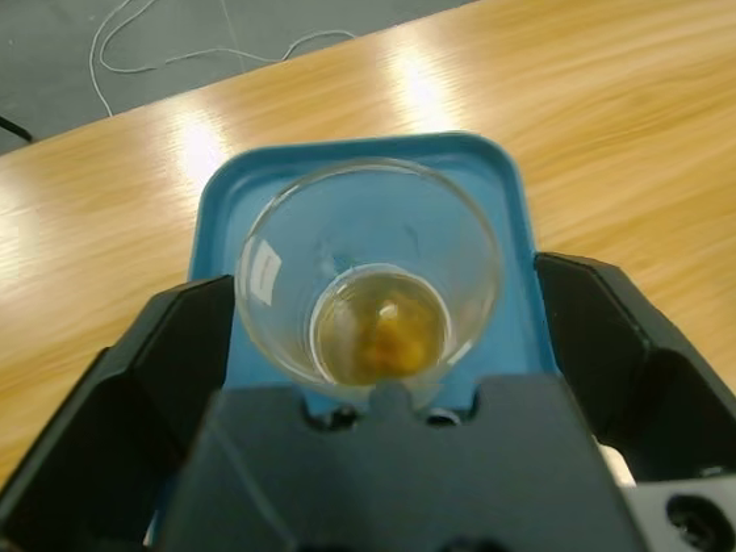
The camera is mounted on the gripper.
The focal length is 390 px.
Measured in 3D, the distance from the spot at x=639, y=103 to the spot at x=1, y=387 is 38.2 cm.
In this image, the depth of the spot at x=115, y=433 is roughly 7.2 cm.
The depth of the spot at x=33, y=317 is 21.1 cm.
